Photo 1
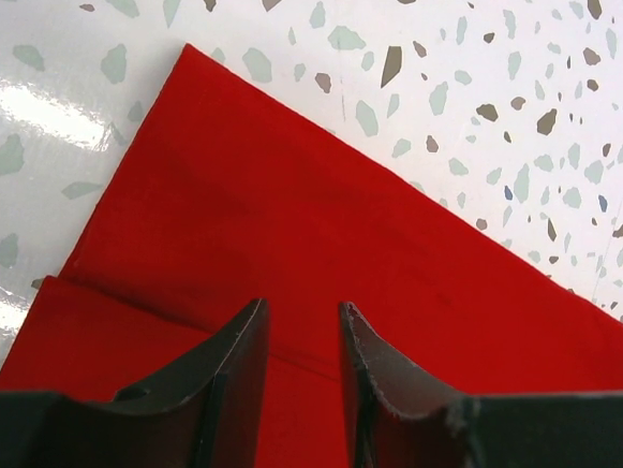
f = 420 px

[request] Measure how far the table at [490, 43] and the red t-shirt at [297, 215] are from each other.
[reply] ~176 millimetres
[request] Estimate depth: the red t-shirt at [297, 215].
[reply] ~218 millimetres
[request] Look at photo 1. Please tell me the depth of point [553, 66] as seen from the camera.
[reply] ~293 millimetres
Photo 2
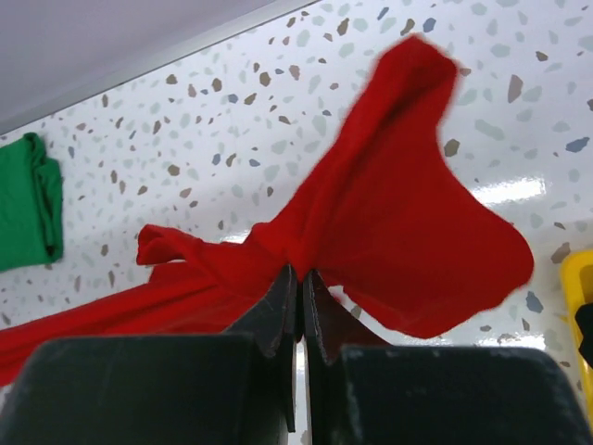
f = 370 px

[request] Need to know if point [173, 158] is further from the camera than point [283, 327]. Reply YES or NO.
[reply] YES
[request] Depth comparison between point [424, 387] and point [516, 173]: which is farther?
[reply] Point [516, 173]
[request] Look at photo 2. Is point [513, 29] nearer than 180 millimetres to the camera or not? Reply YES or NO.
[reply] NO
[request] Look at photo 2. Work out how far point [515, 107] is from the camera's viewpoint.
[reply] ~358 millimetres
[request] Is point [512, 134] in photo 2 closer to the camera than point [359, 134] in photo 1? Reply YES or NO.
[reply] NO
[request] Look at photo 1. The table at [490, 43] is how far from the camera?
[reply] ~268 millimetres
